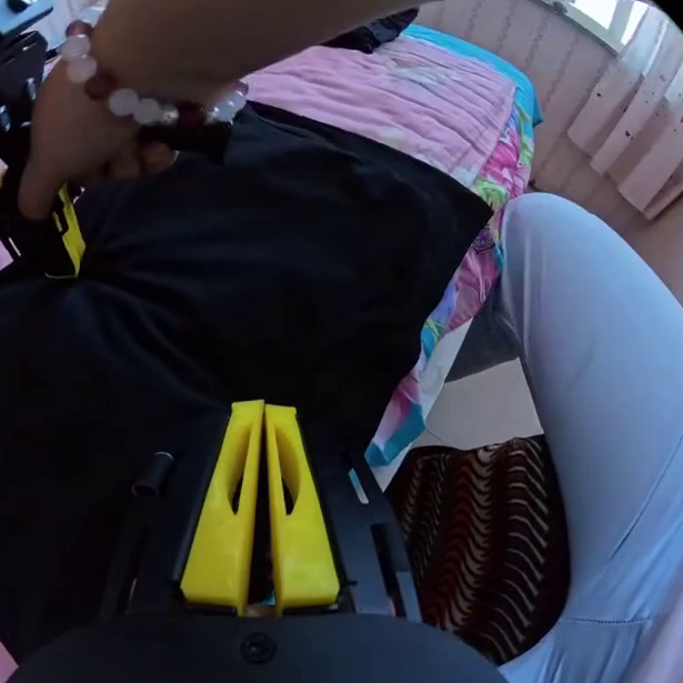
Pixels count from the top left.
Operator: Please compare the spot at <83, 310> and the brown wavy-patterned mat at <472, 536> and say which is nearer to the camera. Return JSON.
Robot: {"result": "spot at <83, 310>"}
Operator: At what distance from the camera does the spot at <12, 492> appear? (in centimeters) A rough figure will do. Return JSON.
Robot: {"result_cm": 10}
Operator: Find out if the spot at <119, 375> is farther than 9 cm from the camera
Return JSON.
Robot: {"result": true}
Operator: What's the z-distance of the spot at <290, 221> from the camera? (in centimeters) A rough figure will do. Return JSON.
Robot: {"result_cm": 20}
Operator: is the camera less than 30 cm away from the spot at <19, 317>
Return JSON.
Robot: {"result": true}
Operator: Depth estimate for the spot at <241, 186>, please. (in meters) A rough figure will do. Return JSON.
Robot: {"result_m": 0.21}
